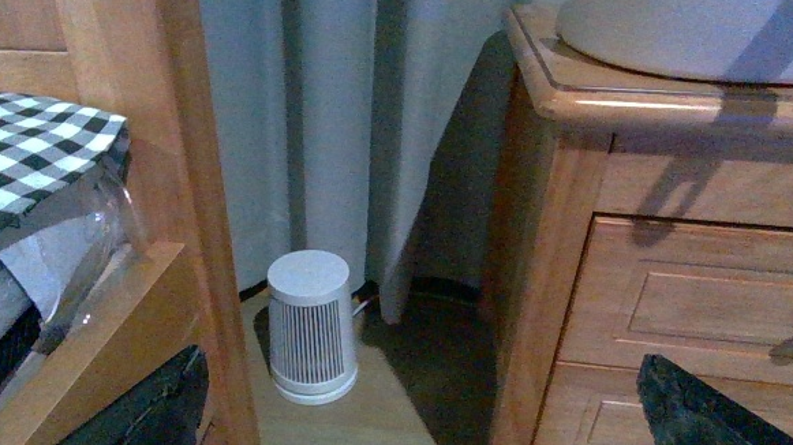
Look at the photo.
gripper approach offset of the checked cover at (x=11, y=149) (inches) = 6.6
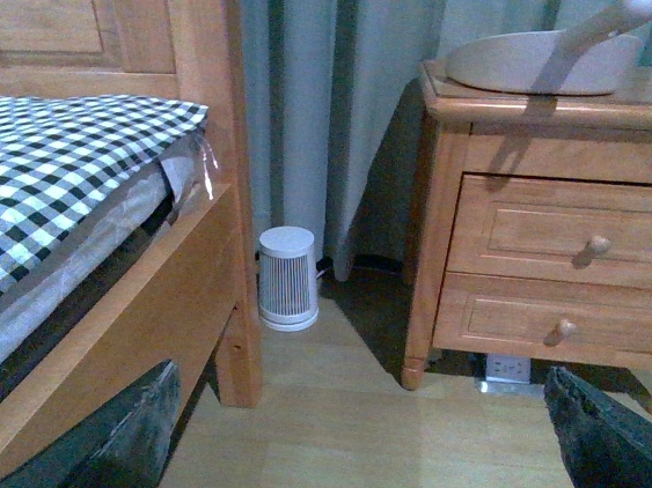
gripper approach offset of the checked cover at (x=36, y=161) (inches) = 8.8
